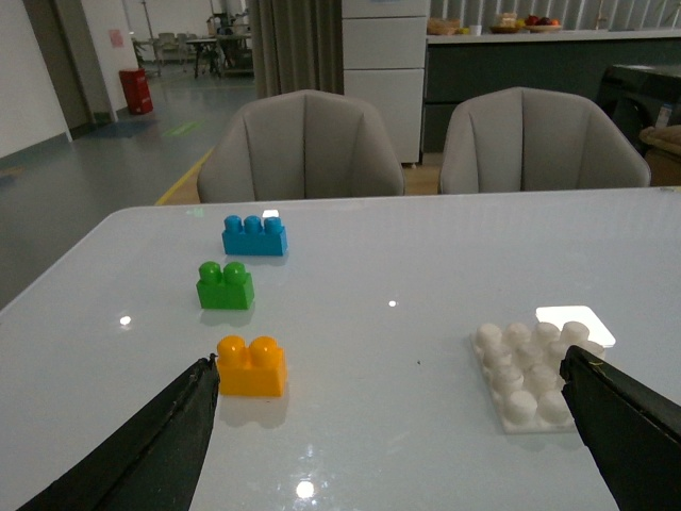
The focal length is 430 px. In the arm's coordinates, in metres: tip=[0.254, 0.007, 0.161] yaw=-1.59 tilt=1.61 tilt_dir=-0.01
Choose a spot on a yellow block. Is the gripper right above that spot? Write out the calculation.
Yellow block: pixel (251, 364)
Where the gripper would land: below the picture
Offset right in the picture ≈ -0.091 m
Offset up in the picture ≈ 0.235 m
Picture right, in the arm's axes = (cos(yaw), sin(yaw)) = (cos(-1.59), sin(-1.59)) = (-0.019, -1.000)
Picture up, in the arm's axes = (-sin(yaw), cos(yaw)) = (1.000, -0.019)
Move = offset right × picture right + offset up × picture up = -0.091 × (-0.019, -1.000) + 0.235 × (1.000, -0.019) = (0.237, 0.087) m
Target = tip + move = (0.254, 0.007) + (0.237, 0.087) = (0.491, 0.094) m
Distance to move = √(0.237² + 0.087²) = 0.252 m
Lined up (within 0.02 m)? 0.252 ≥ 0.02, so no
